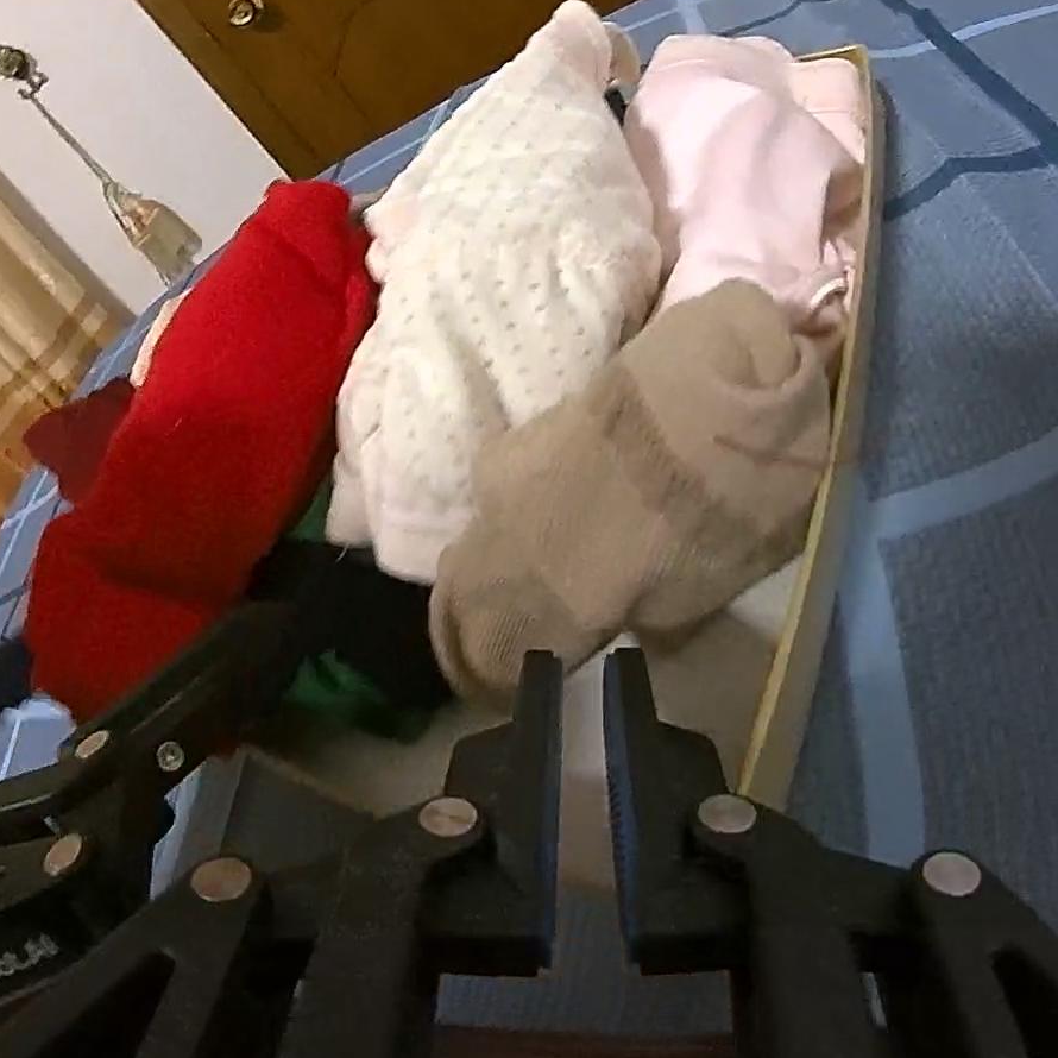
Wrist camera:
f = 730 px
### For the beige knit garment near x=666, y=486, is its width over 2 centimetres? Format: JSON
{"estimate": true}

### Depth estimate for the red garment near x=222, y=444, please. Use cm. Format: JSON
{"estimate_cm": 15.2}

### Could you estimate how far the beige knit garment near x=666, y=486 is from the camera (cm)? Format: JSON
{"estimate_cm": 11.5}

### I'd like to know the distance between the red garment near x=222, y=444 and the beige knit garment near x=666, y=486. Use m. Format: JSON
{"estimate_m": 0.101}

